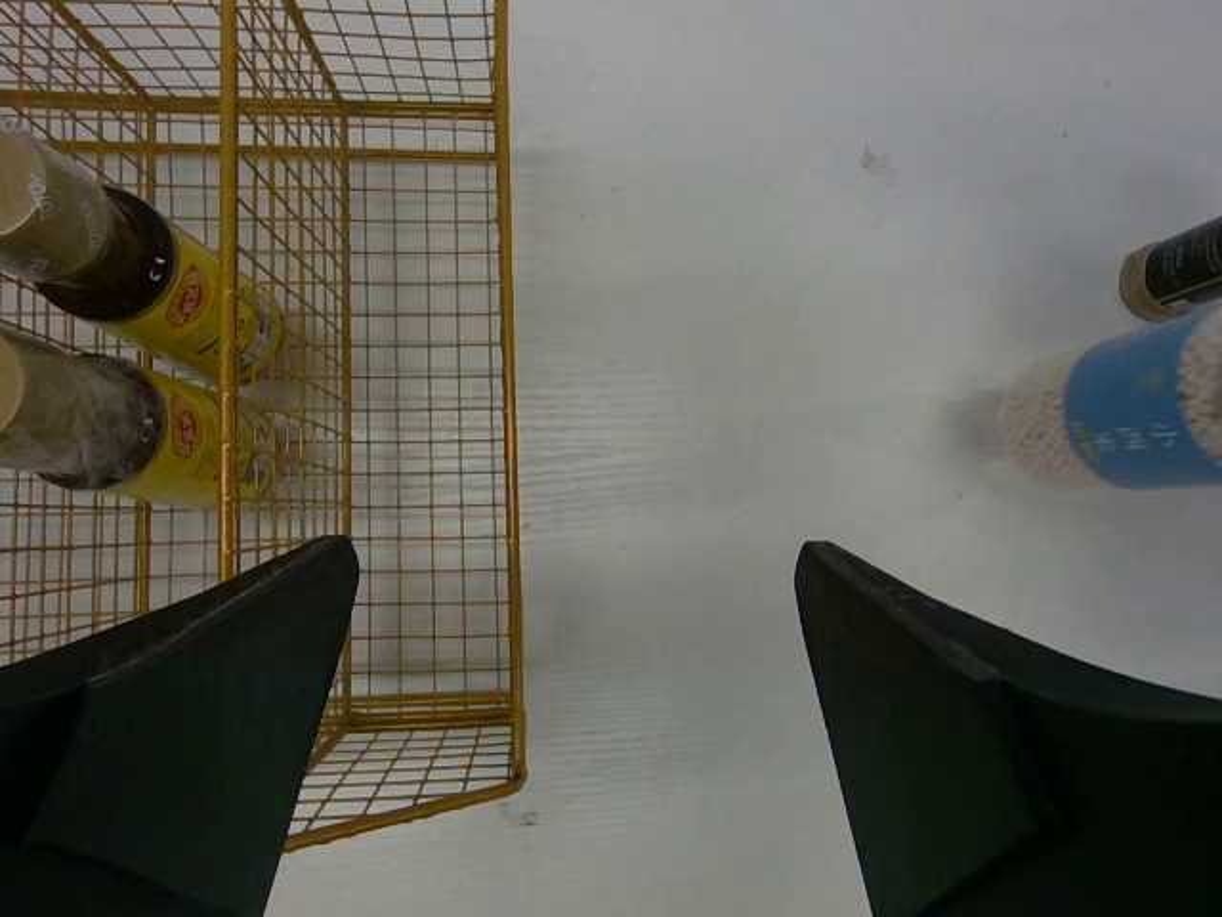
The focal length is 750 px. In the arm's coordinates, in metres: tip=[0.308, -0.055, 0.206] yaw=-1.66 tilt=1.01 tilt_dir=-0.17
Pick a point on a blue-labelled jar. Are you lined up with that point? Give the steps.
Blue-labelled jar: at (1144, 405)
Where the gripper would land if it went straight down: (536, 558)
Gap right in the picture ≈ 0.199 m
Gap up in the picture ≈ 0.052 m
Picture right, in the arm's axes = (cos(yaw), sin(yaw)) = (cos(-1.66), sin(-1.66)) = (-0.089, -0.996)
Picture up, in the arm's axes = (-sin(yaw), cos(yaw)) = (0.996, -0.089)
Move = gap right × picture right + gap up × picture up = 0.199 × (-0.089, -0.996) + 0.052 × (0.996, -0.089) = (0.034, -0.203) m
New position = tip + move = (0.308, -0.055) + (0.034, -0.203) = (0.342, -0.258) m
Distance to move = √(0.034² + (-0.203)²) = 0.206 m
Lined up (within 0.02 m)? 0.206 ≥ 0.02, so no
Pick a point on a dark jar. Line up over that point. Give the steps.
Dark jar: at (1180, 270)
Where the gripper would land if it went straight down: (536, 558)
Gap right in the picture ≈ 0.300 m
Gap up in the picture ≈ 0.137 m
Picture right, in the arm's axes = (cos(yaw), sin(yaw)) = (cos(-1.66), sin(-1.66)) = (-0.089, -0.996)
Picture up, in the arm's axes = (-sin(yaw), cos(yaw)) = (0.996, -0.089)
Move = gap right × picture right + gap up × picture up = 0.300 × (-0.089, -0.996) + 0.137 × (0.996, -0.089) = (0.110, -0.311) m
New position = tip + move = (0.308, -0.055) + (0.110, -0.311) = (0.418, -0.366) m
Distance to move = √(0.110² + (-0.311)²) = 0.330 m
Already lined up (within 0.02 m)? 0.330 ≥ 0.02, so no
